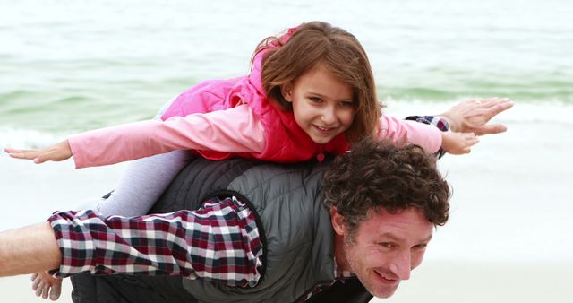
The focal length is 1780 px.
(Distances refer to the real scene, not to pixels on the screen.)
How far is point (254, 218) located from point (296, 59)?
2.32 feet

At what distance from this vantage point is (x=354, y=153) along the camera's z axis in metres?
5.07

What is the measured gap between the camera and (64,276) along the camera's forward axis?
4.62m

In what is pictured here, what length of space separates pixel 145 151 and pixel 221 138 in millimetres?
232

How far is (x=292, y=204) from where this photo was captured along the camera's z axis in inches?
198

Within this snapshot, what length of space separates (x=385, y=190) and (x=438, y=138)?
113 centimetres

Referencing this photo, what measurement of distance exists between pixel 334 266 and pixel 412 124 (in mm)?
944

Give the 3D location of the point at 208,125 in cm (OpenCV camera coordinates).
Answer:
(-24, -8, 536)

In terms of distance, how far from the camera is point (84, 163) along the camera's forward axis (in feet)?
17.2

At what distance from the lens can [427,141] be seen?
231 inches

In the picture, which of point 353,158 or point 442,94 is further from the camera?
point 442,94

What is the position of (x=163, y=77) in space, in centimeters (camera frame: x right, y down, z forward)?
(-116, -70, 1684)

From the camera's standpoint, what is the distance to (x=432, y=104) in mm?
15928

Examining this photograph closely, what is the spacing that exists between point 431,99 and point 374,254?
11259 millimetres

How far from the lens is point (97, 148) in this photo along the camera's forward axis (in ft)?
17.1

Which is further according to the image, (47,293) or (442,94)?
(442,94)

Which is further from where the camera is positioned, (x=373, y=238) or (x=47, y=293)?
(x=47, y=293)

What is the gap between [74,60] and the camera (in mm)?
17400

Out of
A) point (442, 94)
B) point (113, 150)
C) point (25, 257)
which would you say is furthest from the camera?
point (442, 94)

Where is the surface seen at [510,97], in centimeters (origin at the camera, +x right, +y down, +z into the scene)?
(205, -49, 1626)

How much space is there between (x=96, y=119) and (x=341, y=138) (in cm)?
918

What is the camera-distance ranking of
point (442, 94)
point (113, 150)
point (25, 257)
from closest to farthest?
point (25, 257)
point (113, 150)
point (442, 94)

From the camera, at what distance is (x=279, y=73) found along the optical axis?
5468mm
